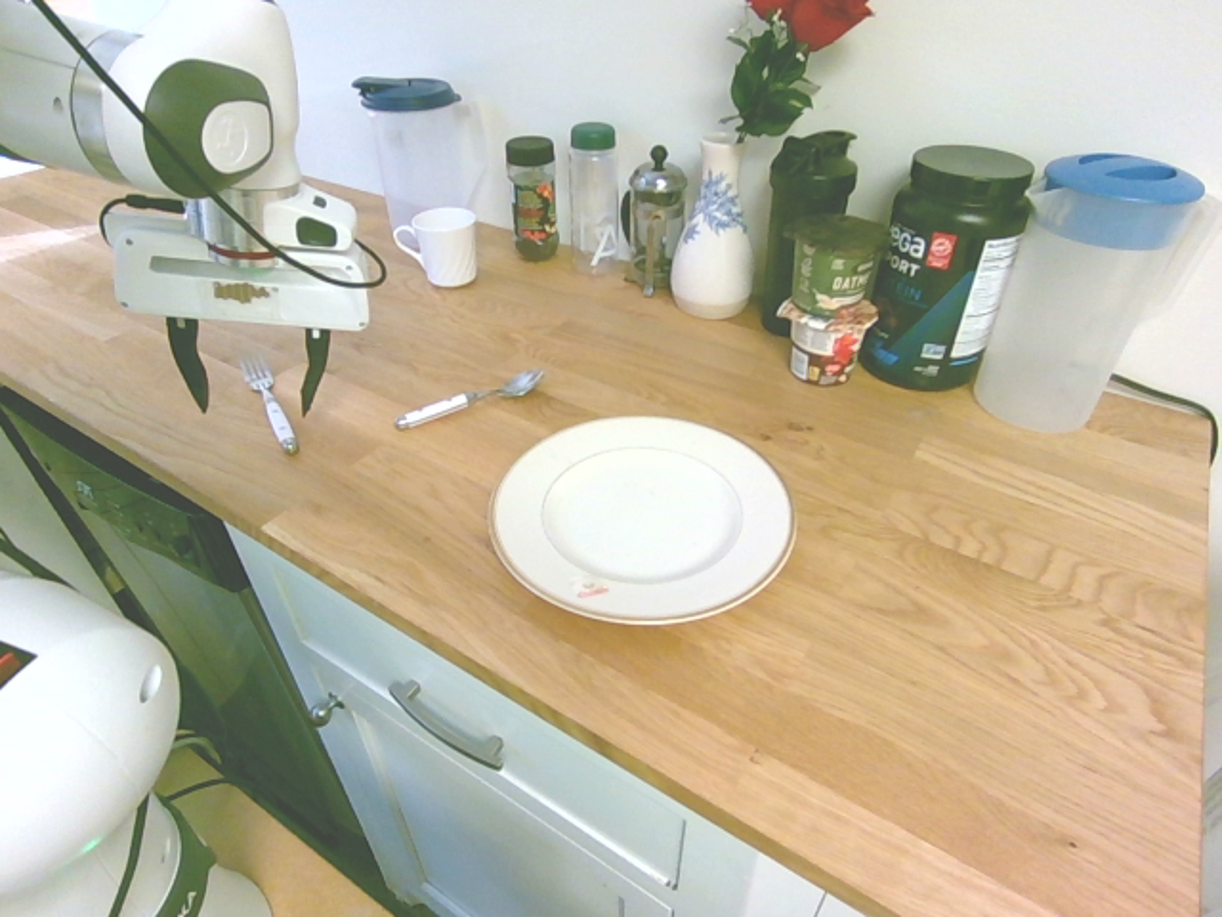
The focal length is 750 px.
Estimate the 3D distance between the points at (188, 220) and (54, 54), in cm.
14.8
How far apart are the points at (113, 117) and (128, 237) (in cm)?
16.4
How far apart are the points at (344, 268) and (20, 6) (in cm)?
25.1
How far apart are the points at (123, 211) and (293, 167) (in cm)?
13.8
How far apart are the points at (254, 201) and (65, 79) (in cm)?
13.9
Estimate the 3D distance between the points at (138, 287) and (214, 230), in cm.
9.5
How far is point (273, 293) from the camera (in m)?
0.640
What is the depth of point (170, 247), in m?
0.603
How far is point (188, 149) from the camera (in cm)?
47.0
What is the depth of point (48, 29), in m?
0.458
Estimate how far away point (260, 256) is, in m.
0.612
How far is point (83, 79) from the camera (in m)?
0.449
